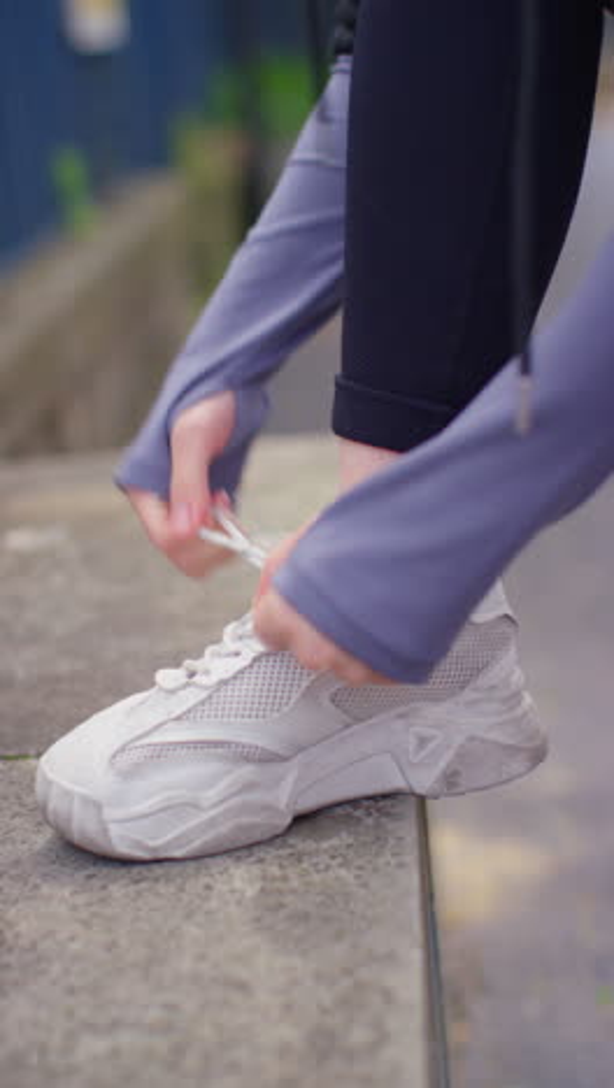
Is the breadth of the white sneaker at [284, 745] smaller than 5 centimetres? no
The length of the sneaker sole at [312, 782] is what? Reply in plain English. Lengthwise, the sneaker sole at [312, 782] comes in at around 27.4 centimetres.
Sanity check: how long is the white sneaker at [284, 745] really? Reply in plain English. The span of the white sneaker at [284, 745] along its longest direction is 27.4 centimetres.
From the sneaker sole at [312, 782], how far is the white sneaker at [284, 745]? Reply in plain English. Between the sneaker sole at [312, 782] and the white sneaker at [284, 745], the distance is 3.0 centimetres.
